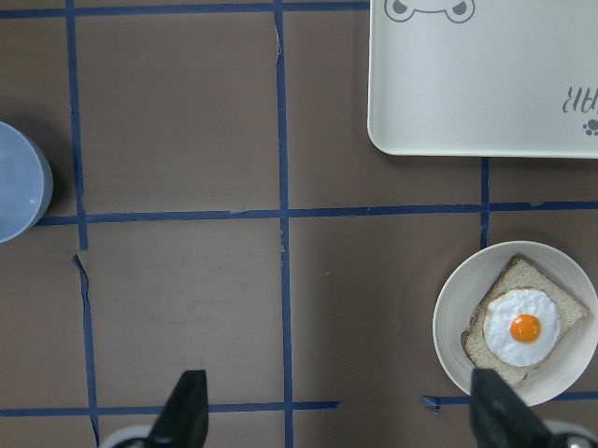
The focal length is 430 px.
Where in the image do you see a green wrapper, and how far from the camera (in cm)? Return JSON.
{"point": null, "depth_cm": null}

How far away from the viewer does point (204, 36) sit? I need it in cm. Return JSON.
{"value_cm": 50}

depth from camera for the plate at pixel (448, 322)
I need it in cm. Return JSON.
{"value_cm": 52}

